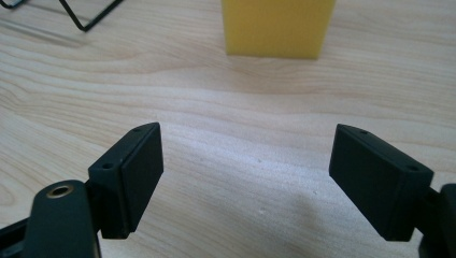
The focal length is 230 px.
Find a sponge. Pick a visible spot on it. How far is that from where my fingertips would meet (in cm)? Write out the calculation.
Where the fingertips would meet: at (246, 142), depth: about 11.2 cm
Sponge: at (276, 27), depth: about 15.4 cm
Ahead = object depth - fingertip depth = 15.4 - 11.2 = 4.2 cm
Right of the fingertips: about 2.4 cm
Down from the fingertips: about -7.4 cm
Straight-line distance = sqrt(ahead^2 + right^2 + down^2) = sqrt(4.2^2 + 2.4^2 + (-7.4)^2) = 8.8 cm
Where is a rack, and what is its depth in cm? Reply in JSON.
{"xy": [85, 28], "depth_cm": 21.1}
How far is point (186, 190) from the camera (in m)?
0.13
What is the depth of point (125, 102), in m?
0.17
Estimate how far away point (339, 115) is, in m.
0.15
